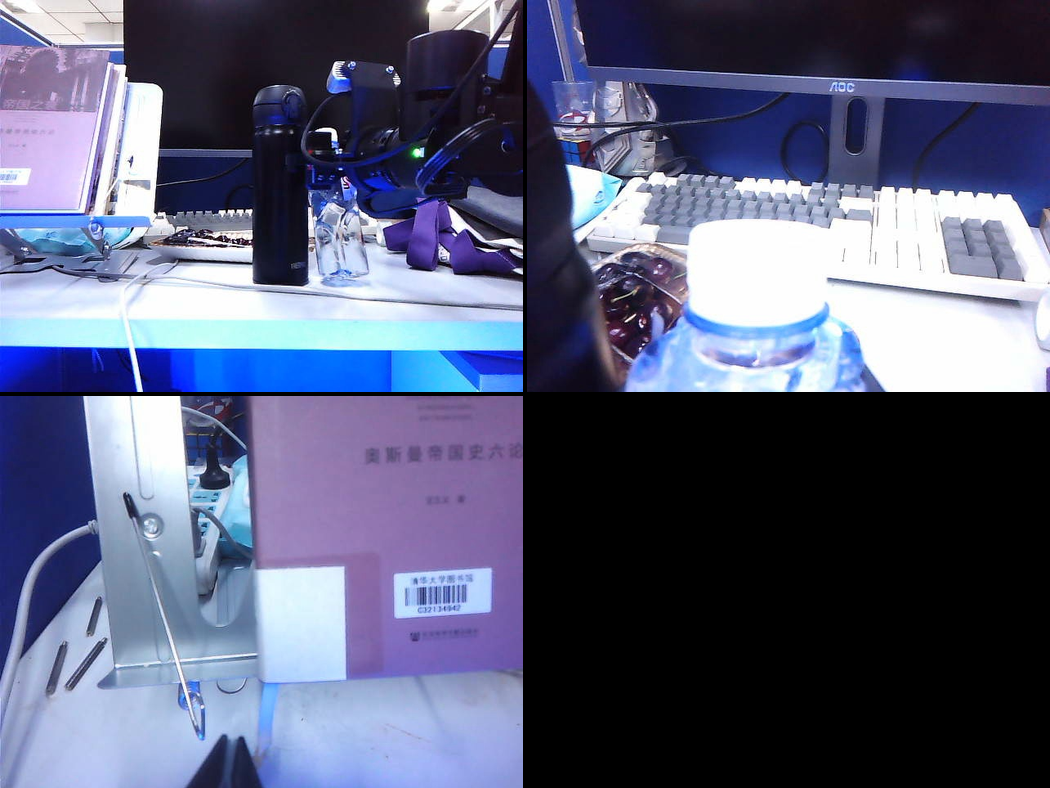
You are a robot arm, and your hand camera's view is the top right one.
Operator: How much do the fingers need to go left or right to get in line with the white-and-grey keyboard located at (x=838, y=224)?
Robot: right: 2.0 inches
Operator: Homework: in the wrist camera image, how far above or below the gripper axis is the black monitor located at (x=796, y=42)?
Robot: up: 0.8 inches
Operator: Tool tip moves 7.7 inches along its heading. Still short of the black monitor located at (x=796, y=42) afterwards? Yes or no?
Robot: yes
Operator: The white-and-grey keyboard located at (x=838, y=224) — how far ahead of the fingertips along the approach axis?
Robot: 9.7 inches
